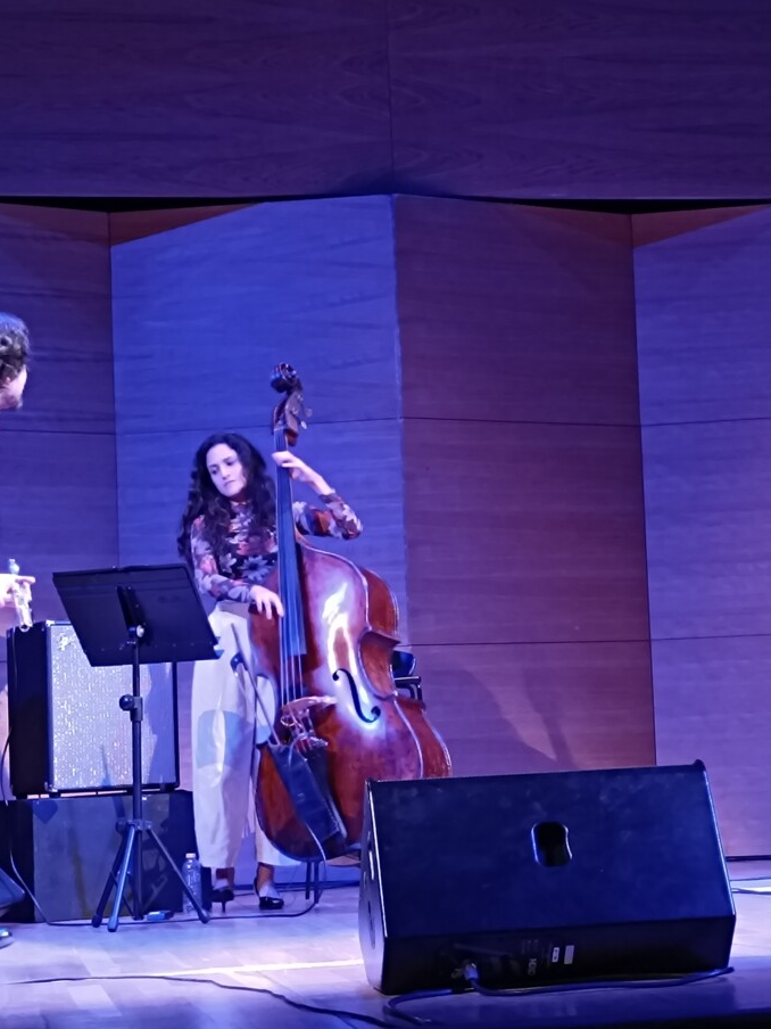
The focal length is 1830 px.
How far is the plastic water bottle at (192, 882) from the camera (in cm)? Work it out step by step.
Opposite edges: (189, 852), (195, 906)
Physical size ~ 17.7 cm
Apparent size = sqrt((195 - 189)**2 + (906 - 852)**2) = 54 px
Distance from the camera = focal length * physical size / apparent size = 1830 * 17.7 / 54 = 599.8 cm
